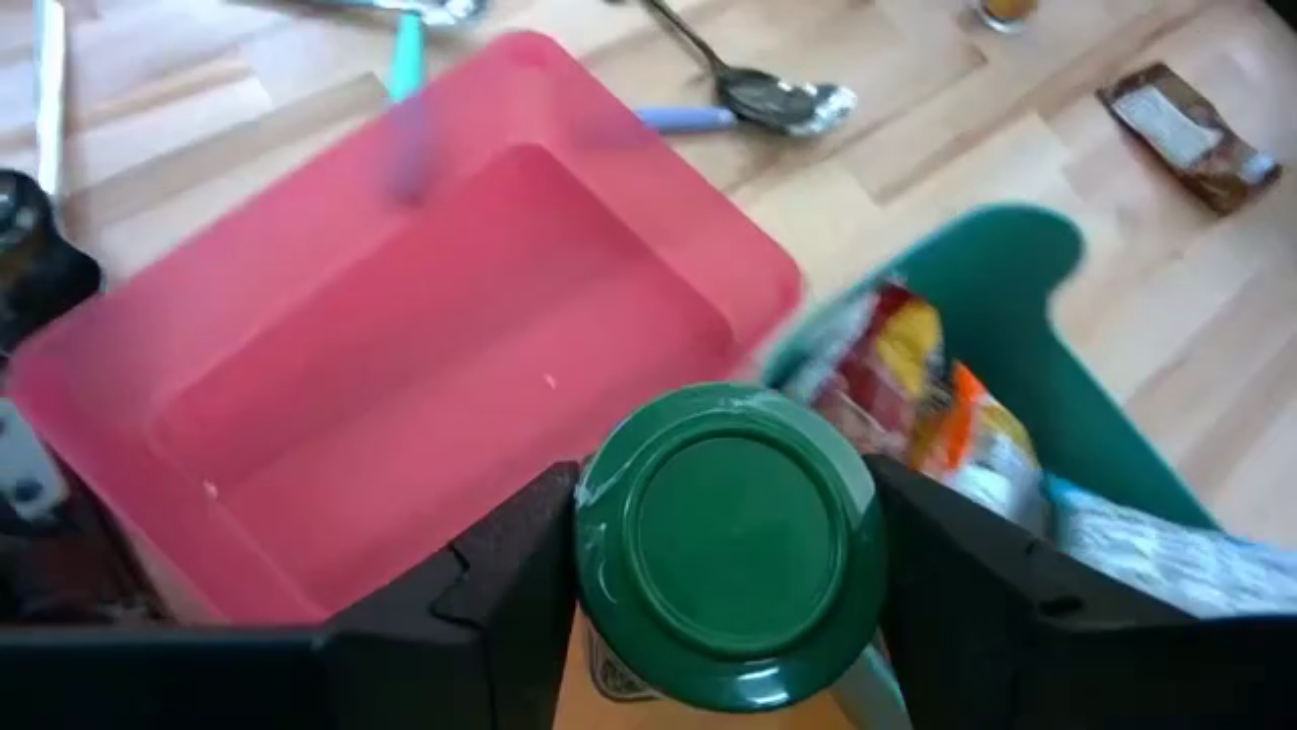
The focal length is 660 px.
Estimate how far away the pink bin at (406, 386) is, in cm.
31.0
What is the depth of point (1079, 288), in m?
0.404
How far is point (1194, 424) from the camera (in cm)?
39.0
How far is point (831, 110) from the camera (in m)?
0.380
